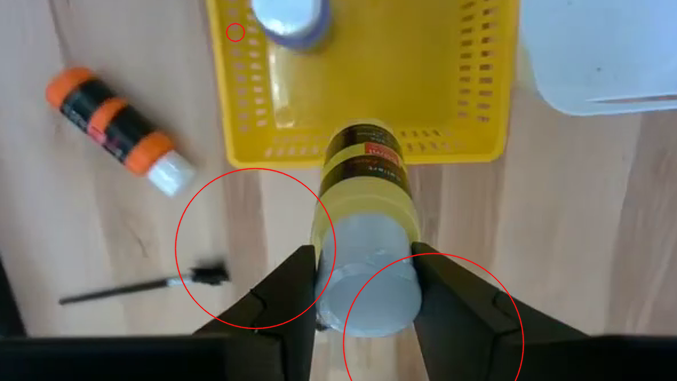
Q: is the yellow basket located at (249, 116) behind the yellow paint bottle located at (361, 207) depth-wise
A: Yes.
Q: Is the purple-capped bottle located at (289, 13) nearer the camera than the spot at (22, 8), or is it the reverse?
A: The purple-capped bottle located at (289, 13).
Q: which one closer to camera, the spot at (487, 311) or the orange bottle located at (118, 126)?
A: The spot at (487, 311).
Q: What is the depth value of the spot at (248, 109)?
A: 22.7 centimeters.
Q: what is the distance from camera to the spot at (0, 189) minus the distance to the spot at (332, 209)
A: 17.4 centimeters.
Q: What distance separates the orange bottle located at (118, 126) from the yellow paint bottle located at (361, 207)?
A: 20.2 centimeters.
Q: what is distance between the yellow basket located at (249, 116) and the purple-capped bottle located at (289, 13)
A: 9.3 centimeters.
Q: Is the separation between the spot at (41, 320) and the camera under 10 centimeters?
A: No.
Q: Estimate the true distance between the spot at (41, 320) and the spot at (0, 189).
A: 12.2 centimeters.
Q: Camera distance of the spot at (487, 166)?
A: 26.6 centimeters.
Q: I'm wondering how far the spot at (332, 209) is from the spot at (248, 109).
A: 14.2 centimeters.
